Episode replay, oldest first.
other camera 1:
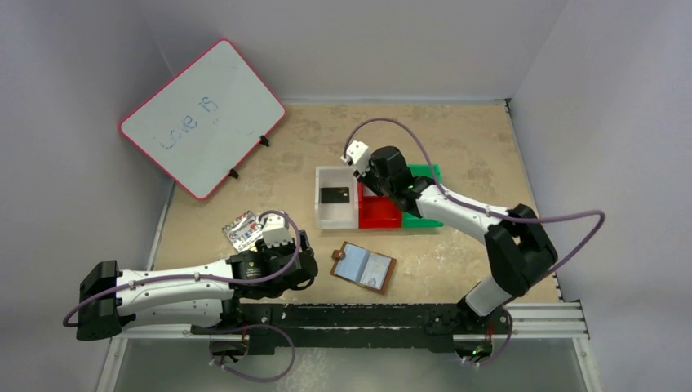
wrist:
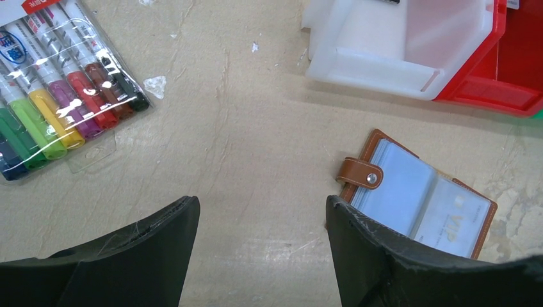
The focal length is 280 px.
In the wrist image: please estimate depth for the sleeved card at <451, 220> 26.2 cm or so.
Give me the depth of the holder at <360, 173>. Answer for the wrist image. Maybe 23.2 cm.
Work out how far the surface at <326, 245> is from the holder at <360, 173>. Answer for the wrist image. They're about 7.1 cm apart.
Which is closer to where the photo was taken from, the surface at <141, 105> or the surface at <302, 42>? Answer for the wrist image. That's the surface at <141, 105>.
